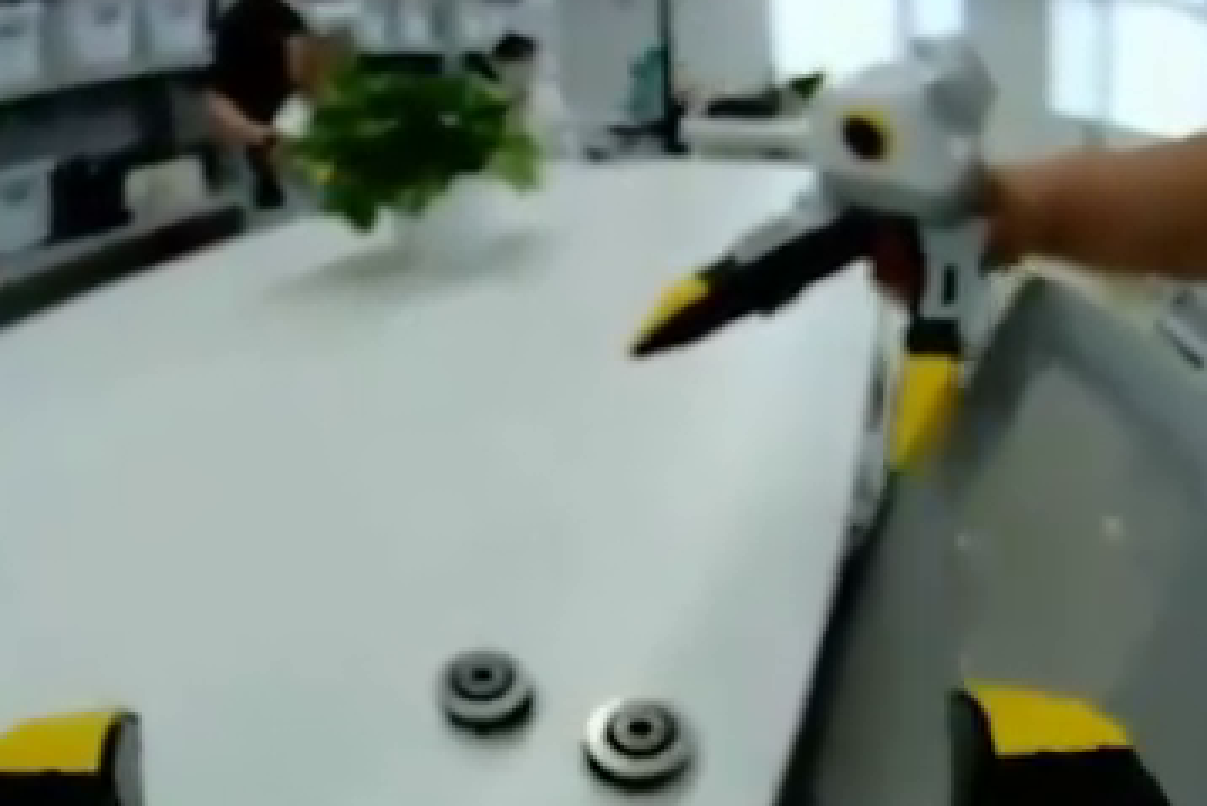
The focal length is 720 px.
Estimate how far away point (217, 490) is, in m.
0.486
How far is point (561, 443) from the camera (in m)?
0.525
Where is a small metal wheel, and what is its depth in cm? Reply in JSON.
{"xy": [635, 746], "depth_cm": 25.9}
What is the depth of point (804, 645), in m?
0.320
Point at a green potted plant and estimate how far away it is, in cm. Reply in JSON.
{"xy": [396, 150], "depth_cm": 89.1}
